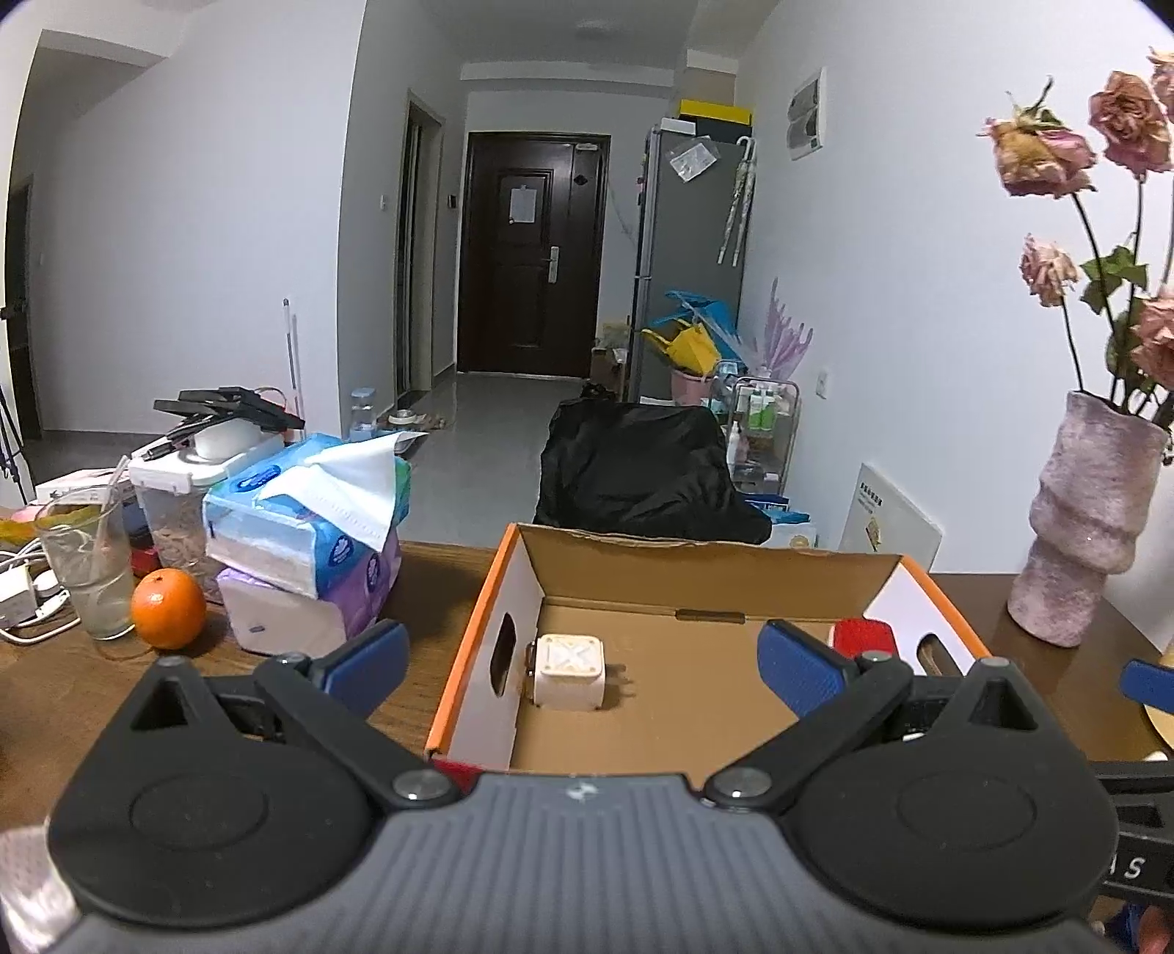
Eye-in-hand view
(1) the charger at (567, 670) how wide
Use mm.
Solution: 42 mm
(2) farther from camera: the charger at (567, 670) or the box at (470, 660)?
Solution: The charger
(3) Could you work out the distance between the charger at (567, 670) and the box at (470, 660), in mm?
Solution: 73 mm
